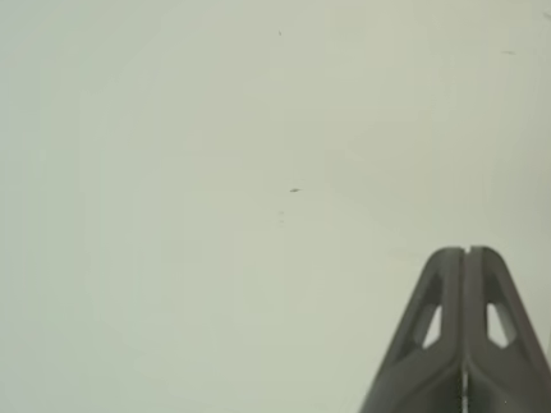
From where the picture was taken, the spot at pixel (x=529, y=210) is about 23.0 in away.
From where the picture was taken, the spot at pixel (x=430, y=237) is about 24.4 in away.
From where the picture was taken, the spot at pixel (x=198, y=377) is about 29.8 in away.
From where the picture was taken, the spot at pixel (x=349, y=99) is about 22.6 in away.
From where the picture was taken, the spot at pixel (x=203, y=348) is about 28.9 in away.
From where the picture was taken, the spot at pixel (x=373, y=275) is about 25.7 in away.
